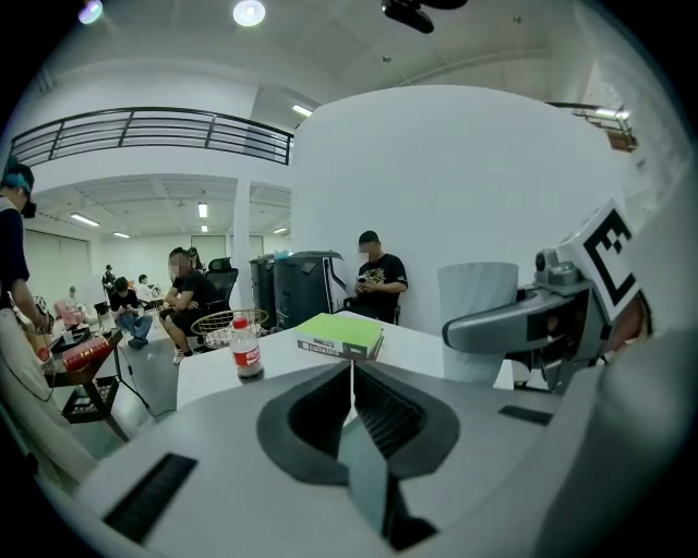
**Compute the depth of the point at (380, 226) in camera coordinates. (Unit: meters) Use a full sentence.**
The camera sees the point at (380, 226) at a depth of 1.556 meters.

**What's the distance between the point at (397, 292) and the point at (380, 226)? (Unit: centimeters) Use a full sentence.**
As the crow flies, the point at (397, 292) to the point at (380, 226) is 68.8 centimeters.

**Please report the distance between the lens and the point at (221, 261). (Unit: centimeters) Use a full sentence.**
Seen from the camera, the point at (221, 261) lies at a depth of 174.3 centimeters.

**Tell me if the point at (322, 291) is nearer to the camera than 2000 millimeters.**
yes

